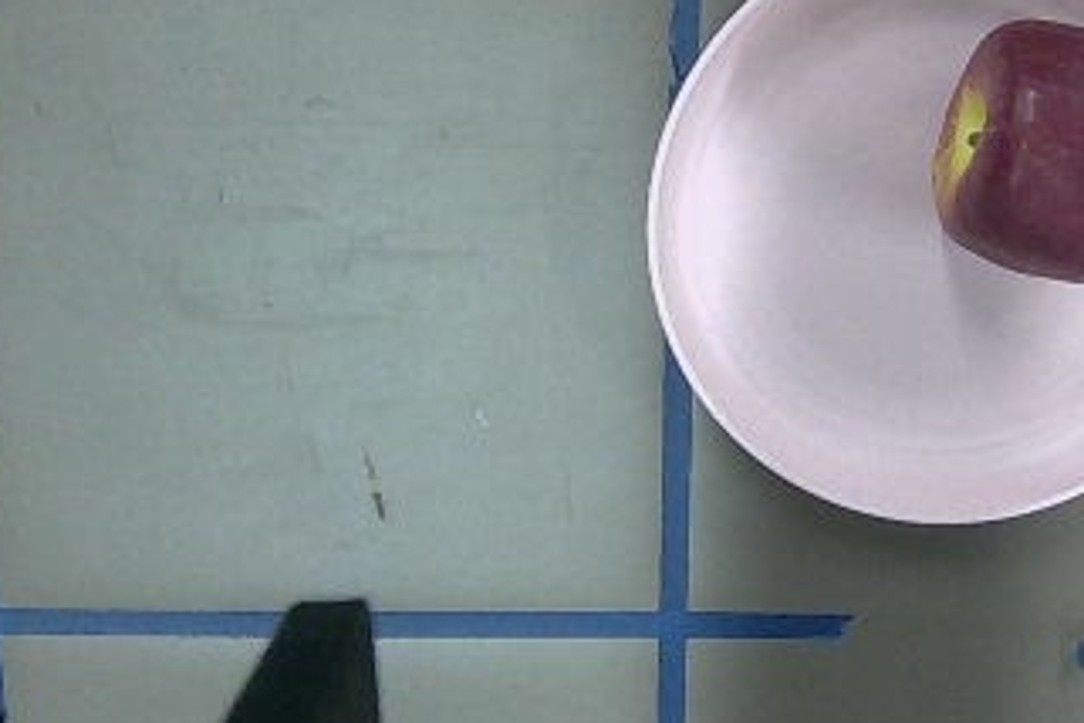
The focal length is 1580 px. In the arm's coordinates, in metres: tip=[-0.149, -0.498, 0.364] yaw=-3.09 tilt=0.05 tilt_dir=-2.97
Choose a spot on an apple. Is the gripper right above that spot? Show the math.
Apple: pixel (1068, 140)
Going straight down, the gripper lands at: (737, 150)
Error right in the picture ~ 0.091 m
Error up in the picture ~ 0.010 m
Picture right, in the arm's axes = (cos(yaw), sin(yaw)) = (cos(-3.09), sin(-3.09)) = (-0.999, -0.052)
Picture up, in the arm's axes = (-sin(yaw), cos(yaw)) = (0.052, -0.999)
Move = error right * picture right + error up * picture up = 0.091 * (-0.999, -0.052) + 0.010 * (0.052, -0.999) = (-0.090, -0.015) m
Goal = tip + move = (-0.149, -0.498) + (-0.090, -0.015) = (-0.239, -0.513) m
Length of the move = sqrt((-0.090)**2 + (-0.015)**2) = 0.091 m
Lined up (within 0.02 m)? 0.091 >= 0.02, so no
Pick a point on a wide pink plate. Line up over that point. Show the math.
Wide pink plate: pixel (920, 383)
Going straight down, the gripper lands at: (737, 150)
Error right in the picture ~ 0.060 m
Error up in the picture ~ -0.081 m
Picture right, in the arm's axes = (cos(yaw), sin(yaw)) = (cos(-3.09), sin(-3.09)) = (-0.999, -0.052)
Picture up, in the arm's axes = (-sin(yaw), cos(yaw)) = (0.052, -0.999)
Move = error right * picture right + error up * picture up = 0.060 * (-0.999, -0.052) + (-0.081) * (0.052, -0.999) = (-0.064, 0.078) m
Goal = tip + move = (-0.149, -0.498) + (-0.064, 0.078) = (-0.213, -0.420) m
Length of the move = sqrt((-0.064)**2 + 0.078**2) = 0.101 m
Lined up before moving (within 0.02 m)? 0.101 >= 0.02, so no
